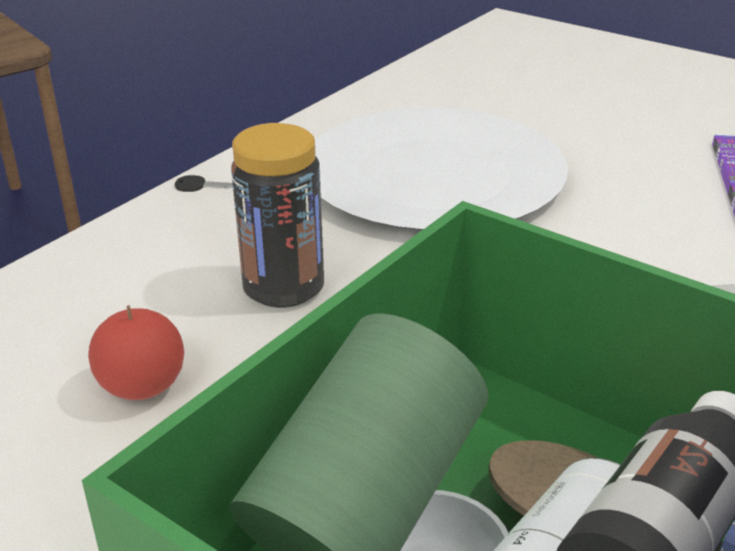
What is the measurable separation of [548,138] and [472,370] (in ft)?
1.800

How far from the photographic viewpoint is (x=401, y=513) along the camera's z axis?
422 mm

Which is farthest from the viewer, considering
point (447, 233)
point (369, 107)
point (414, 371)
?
point (369, 107)

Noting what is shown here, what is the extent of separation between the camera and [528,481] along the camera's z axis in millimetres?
531

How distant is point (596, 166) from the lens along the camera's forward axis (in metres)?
0.904

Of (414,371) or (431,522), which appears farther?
(431,522)

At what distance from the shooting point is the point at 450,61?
1128 millimetres

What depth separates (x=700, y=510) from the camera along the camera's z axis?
387 mm

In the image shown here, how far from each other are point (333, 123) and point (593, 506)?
0.657m

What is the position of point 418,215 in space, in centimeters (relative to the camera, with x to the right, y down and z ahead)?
(4.3, -5.0, 81.0)

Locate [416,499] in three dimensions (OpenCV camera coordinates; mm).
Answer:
(22, 99, 430)

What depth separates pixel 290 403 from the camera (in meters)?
0.512

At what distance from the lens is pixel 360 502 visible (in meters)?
0.410

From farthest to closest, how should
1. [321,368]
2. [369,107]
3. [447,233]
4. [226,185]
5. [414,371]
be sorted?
[369,107] > [226,185] > [447,233] > [321,368] > [414,371]

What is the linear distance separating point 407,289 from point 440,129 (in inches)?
16.30

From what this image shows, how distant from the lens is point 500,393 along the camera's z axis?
633 millimetres

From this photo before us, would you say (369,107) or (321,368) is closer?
(321,368)

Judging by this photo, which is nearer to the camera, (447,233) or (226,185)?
(447,233)

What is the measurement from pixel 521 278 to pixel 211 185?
373mm

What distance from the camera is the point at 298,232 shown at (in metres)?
0.682

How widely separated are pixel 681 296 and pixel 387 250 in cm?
29.9

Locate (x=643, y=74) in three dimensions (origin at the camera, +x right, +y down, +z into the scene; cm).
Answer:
(31.0, -22.6, 108.8)

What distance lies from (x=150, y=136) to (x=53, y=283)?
191.7 centimetres
